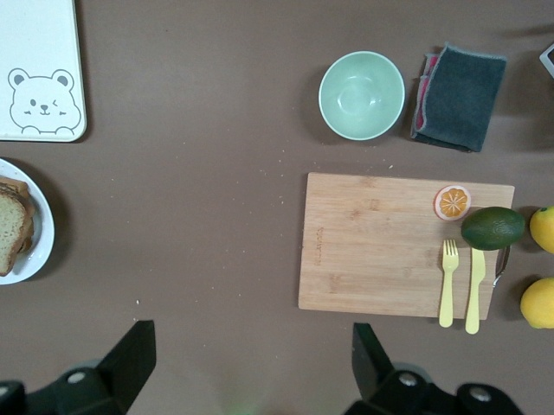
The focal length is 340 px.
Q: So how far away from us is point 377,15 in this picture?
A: 0.494 m.
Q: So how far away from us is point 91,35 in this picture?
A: 0.513 m.
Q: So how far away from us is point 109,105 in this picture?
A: 0.535 m.
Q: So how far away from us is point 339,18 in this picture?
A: 0.496 m.
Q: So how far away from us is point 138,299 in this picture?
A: 0.607 m.
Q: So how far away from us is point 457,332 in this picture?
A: 0.598 m.
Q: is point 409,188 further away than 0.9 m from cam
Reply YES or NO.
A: NO.
